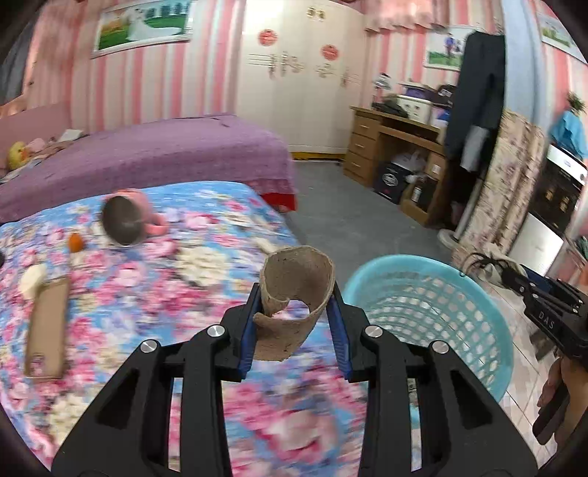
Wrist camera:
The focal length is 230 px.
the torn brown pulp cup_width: 1.1in
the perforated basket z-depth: 12.2in
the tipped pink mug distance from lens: 10.9in
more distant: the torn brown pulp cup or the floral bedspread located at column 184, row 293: the floral bedspread
